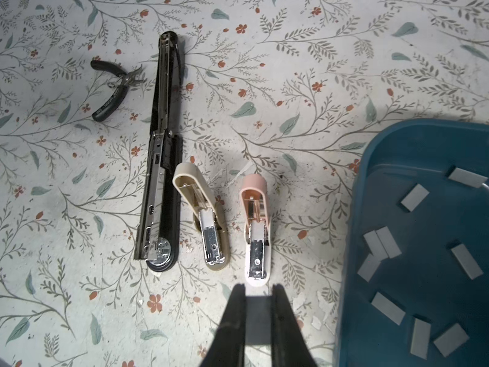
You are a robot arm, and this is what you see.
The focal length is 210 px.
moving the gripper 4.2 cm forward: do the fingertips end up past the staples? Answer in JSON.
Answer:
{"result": false}
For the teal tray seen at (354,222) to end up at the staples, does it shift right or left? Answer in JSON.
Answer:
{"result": "right"}
